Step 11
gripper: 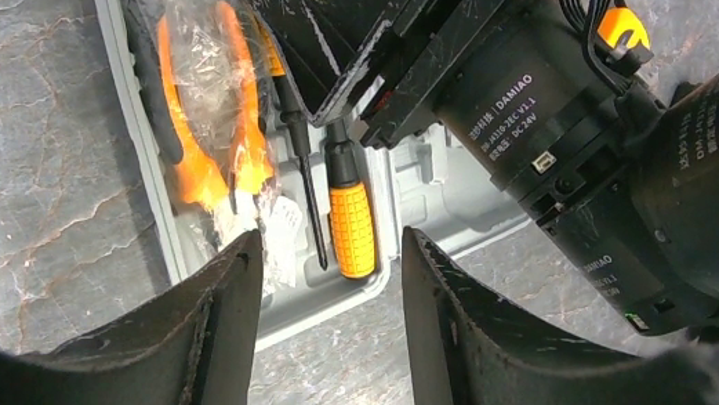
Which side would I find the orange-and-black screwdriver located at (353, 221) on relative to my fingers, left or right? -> right
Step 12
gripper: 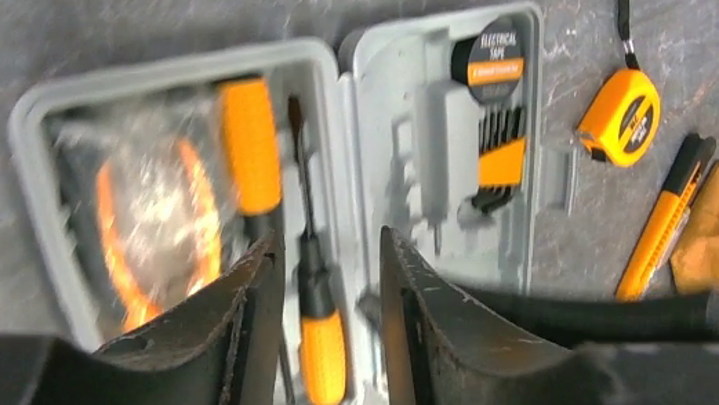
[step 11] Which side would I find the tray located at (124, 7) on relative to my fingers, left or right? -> left
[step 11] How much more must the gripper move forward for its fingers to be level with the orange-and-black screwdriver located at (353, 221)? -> 9.1 cm
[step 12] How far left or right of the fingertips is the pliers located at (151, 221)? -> left by 6.6 cm
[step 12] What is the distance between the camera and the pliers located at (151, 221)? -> 19.8 cm
